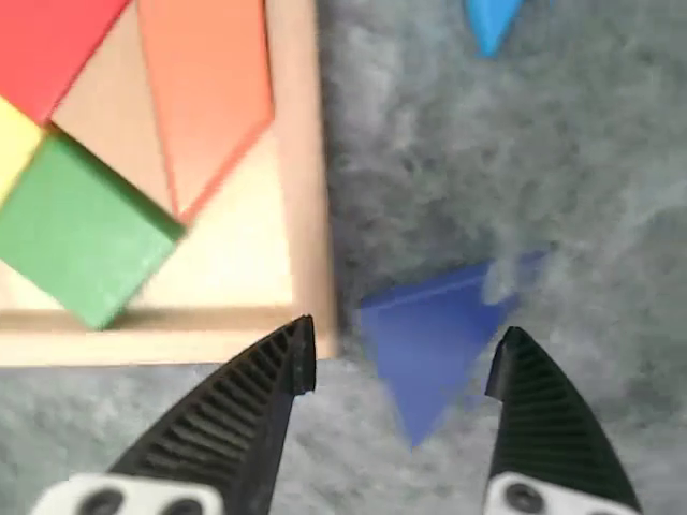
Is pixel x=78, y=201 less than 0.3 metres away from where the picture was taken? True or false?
True.
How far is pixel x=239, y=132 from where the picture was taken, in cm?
About 11.0 centimetres.
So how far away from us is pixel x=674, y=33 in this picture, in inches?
The depth is 4.2 inches.
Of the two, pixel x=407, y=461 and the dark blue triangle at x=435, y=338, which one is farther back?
It would be pixel x=407, y=461.
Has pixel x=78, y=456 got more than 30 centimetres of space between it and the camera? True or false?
False.
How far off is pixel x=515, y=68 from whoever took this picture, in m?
Pixel x=515, y=68 sits about 0.111 metres away.
